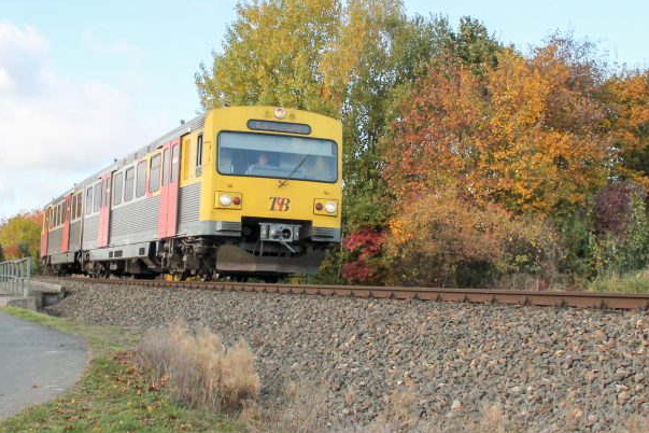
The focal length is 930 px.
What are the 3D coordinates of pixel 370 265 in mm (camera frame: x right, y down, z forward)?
(1518, 1604, 30886)

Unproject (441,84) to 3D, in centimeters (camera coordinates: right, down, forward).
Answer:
(368, -414, 2917)

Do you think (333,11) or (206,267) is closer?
(206,267)

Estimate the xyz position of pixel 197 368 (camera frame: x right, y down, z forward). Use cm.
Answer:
(-132, 158, 971)

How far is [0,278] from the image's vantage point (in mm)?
33853

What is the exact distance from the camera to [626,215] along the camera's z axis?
28.2m

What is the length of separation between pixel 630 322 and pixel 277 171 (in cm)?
953

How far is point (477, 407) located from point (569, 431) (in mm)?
1069

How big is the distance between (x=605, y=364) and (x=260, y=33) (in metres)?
31.1

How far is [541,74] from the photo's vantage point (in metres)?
28.9

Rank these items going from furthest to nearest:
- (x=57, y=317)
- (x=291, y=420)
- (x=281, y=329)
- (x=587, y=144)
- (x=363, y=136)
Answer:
(x=363, y=136) → (x=587, y=144) → (x=57, y=317) → (x=281, y=329) → (x=291, y=420)

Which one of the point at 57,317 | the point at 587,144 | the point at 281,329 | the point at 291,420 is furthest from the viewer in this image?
the point at 587,144

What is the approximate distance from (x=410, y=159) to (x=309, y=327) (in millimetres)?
17113

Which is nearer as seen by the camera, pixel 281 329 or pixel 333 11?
pixel 281 329

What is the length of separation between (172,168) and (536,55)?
15.8 meters

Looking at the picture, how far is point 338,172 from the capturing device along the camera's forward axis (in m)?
18.0

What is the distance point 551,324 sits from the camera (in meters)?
9.42

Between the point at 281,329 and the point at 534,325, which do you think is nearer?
the point at 534,325

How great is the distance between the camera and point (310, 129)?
18.0 m

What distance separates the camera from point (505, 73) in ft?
93.0

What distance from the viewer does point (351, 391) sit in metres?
9.64

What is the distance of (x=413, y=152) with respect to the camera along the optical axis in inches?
1132

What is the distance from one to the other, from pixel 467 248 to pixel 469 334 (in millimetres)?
14519
